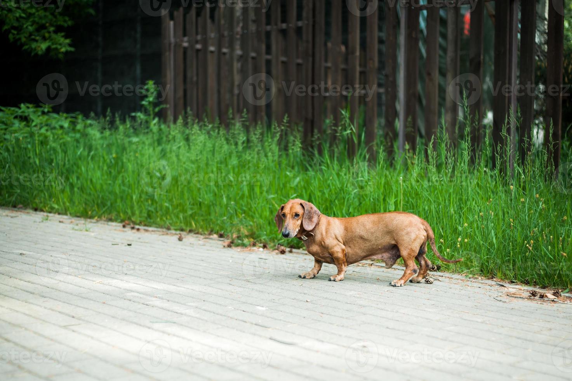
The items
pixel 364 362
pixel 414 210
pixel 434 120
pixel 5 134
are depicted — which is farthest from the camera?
pixel 5 134

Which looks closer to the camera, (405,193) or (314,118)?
(405,193)

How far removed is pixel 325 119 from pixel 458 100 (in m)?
4.69

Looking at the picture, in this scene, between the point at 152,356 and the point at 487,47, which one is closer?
the point at 152,356

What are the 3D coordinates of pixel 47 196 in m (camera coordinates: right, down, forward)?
(-3.95, 0.11, 10.03)

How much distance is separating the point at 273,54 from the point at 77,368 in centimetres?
779

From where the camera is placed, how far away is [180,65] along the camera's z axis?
11508mm

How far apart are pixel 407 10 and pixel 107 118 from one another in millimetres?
5595

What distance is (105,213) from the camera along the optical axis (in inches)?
364

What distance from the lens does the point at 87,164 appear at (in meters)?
9.88

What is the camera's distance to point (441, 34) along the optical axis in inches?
503

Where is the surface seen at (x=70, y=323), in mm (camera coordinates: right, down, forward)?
(-1338, 825, 3760)

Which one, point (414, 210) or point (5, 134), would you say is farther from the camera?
point (5, 134)

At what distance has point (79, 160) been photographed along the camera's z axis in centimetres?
1002

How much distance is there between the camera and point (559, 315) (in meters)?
4.18

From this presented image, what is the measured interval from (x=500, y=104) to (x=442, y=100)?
6042 mm

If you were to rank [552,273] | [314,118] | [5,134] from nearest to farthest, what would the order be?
[552,273] → [314,118] → [5,134]

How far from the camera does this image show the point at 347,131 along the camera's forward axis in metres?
7.50

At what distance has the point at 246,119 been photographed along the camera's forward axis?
411 inches

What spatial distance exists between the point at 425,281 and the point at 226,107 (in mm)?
6351

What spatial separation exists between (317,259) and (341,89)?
4.08 metres

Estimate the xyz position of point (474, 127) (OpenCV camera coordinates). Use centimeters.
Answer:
(246, -83, 791)

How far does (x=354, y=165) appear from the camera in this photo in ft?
23.9
